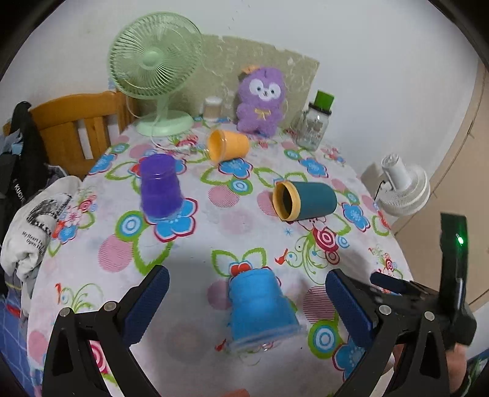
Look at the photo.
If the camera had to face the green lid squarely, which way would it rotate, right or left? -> Right.
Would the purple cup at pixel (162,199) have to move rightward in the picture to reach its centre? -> Yes.
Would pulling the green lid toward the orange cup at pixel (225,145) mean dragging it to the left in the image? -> Yes.
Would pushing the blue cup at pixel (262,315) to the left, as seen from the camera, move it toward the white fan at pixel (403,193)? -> No.
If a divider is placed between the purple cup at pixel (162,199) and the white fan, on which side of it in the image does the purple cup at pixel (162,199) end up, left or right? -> Left.
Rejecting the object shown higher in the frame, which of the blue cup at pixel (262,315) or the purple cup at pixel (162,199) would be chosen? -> The blue cup.
